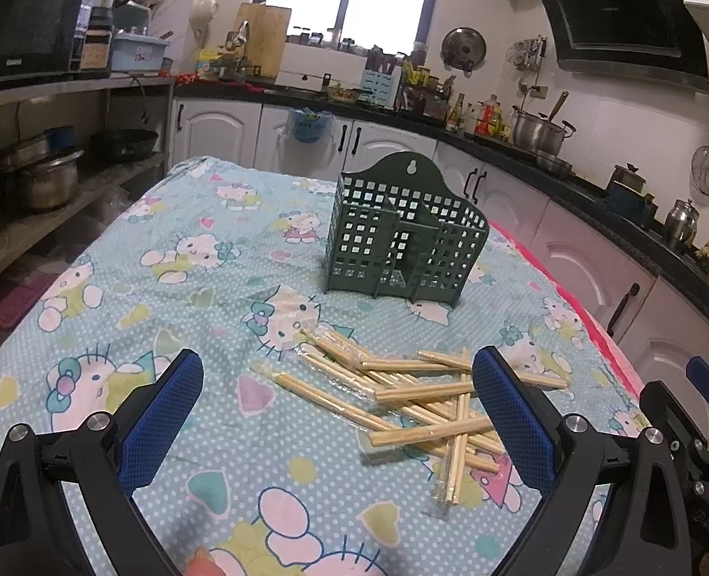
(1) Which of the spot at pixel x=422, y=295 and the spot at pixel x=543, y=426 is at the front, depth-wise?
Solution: the spot at pixel x=543, y=426
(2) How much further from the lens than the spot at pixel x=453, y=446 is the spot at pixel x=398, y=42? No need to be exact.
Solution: 143 centimetres
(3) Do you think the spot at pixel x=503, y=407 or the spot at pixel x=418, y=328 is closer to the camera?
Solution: the spot at pixel x=503, y=407
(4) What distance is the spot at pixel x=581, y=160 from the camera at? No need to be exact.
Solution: 115 centimetres
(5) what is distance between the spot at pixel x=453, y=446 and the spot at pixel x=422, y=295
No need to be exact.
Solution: 21 centimetres
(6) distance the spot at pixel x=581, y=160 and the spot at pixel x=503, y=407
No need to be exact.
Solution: 158 centimetres
